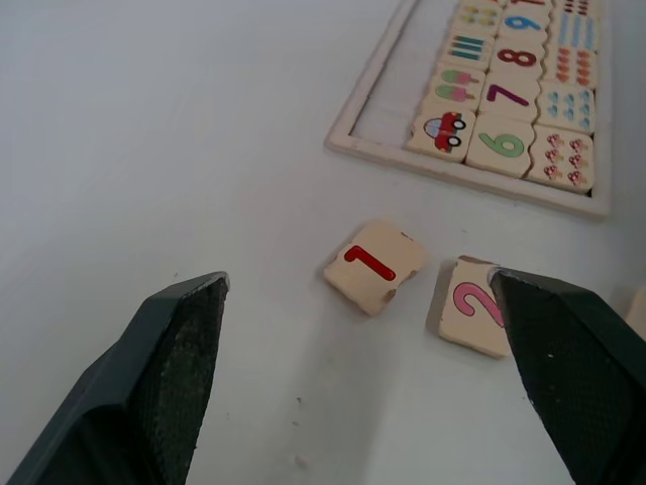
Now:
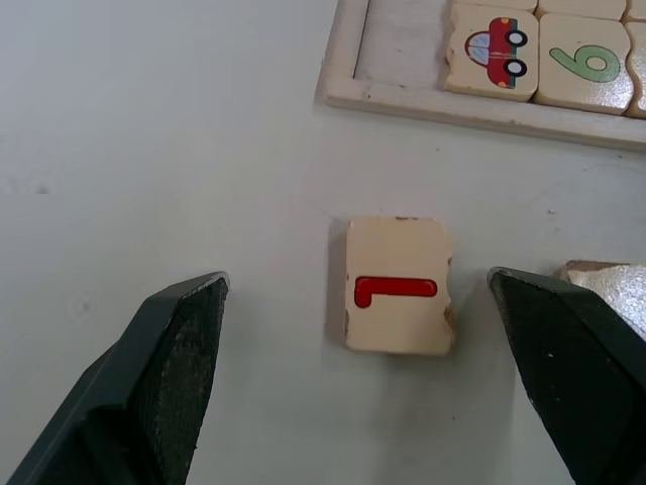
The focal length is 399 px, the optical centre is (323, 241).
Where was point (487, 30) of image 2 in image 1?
[440, 118]
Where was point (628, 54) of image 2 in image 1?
[531, 143]
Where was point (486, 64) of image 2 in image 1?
[435, 137]
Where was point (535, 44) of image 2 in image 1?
[470, 130]
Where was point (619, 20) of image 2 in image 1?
[530, 123]
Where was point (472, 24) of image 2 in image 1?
[432, 113]
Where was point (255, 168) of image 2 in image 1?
[276, 178]
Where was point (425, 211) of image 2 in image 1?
[377, 217]
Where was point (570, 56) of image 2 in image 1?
[492, 139]
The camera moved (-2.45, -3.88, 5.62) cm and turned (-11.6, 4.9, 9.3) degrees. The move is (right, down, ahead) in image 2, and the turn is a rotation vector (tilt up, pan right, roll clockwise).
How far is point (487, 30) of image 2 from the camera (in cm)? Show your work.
Match in image 1: (440, 118)
Lens distortion: small
Without the rotation = (440, 118) rotated by (11.6, -4.9, -9.3) degrees = (383, 10)
Parallax in x = 383 − 487 = -104 px
Pixels from centre = 383 − 323 = 60 px
Depth = (focal length × move right − pixels from centre × move ahead) / parallax = (399 × (-2.45) − 60 × 5.62) / (-104) = (-977.55 − 337.2) / (-104) = -1314.75 / (-104) = 12.6 cm
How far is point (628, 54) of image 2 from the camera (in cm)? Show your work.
Match in image 1: (531, 143)
Lens distortion: small
Without the rotation = (531, 143) rotated by (11.6, -4.9, -9.3) degrees = (479, 26)
Parallax in x = 479 − 628 = -149 px
Pixels from centre = 479 − 323 = 156 px
Depth = (focal length × move right − pixels from centre × move ahead) / parallax = (399 × (-2.45) − 156 × 5.62) / (-149) = (-977.55 − 876.72) / (-149) = -1854.27 / (-149) = 12.4 cm
